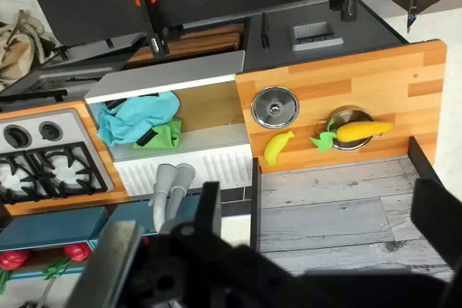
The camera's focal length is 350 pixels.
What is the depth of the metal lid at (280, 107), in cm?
71.5
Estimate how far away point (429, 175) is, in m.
0.671
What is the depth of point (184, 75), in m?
0.757
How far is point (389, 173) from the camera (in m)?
0.735
